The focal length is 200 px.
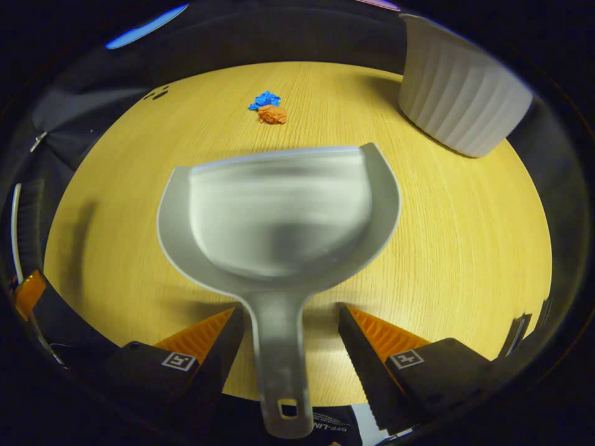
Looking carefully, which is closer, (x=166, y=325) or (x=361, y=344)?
(x=361, y=344)

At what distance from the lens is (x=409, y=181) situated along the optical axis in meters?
0.194

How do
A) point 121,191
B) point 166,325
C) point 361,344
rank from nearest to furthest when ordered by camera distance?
1. point 361,344
2. point 166,325
3. point 121,191

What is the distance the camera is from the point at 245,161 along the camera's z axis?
6.95 inches

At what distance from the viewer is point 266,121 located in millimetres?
235

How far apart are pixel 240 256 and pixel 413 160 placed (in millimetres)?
234

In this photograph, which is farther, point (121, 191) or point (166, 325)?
point (121, 191)

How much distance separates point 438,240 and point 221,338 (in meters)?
0.213

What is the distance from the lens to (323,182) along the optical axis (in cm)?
18.2

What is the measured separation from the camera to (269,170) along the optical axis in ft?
0.593

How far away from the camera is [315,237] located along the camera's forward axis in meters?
0.167

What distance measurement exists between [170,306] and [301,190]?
18.4 centimetres

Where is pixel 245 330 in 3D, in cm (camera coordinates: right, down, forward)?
(-4.3, 10.3, 14.1)

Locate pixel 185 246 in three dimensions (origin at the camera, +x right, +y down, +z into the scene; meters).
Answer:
(-0.098, 0.023, 0.154)

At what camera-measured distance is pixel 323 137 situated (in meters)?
0.222

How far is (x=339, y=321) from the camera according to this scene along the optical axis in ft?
0.442

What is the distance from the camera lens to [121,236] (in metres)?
0.179

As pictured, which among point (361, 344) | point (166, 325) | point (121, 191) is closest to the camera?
point (361, 344)

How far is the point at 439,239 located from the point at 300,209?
0.147 meters

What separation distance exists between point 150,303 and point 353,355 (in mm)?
198

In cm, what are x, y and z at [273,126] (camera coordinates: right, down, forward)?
(-3.0, -14.5, 23.2)

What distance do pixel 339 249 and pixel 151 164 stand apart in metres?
0.283

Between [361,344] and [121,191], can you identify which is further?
[121,191]
